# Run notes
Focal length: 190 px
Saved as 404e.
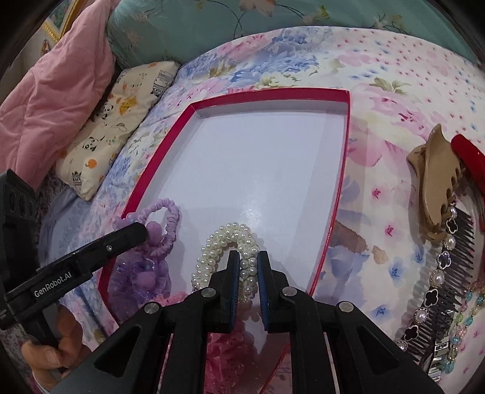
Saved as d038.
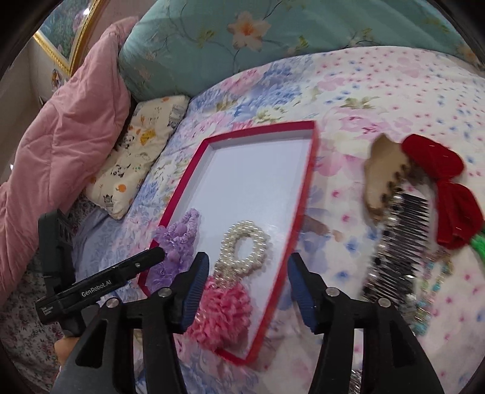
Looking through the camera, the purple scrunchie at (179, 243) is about 242 mm away.
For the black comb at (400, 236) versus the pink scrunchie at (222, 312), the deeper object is the pink scrunchie.
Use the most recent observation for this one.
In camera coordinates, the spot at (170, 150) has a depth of 473 mm.
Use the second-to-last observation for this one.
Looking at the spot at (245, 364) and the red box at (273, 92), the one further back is the red box at (273, 92).
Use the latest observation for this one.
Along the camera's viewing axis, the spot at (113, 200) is 417 mm out.
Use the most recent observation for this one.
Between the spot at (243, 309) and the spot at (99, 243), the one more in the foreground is the spot at (243, 309).
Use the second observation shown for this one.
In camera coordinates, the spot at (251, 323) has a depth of 159 mm.
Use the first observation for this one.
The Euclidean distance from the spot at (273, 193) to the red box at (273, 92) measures 115 mm.
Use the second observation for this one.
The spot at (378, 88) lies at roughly 213 mm from the camera.
